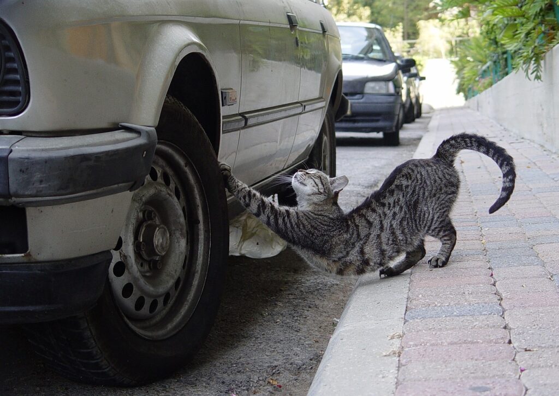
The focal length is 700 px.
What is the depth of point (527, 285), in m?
3.418
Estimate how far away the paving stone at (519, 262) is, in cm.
393.9
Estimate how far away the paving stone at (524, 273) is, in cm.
369.5
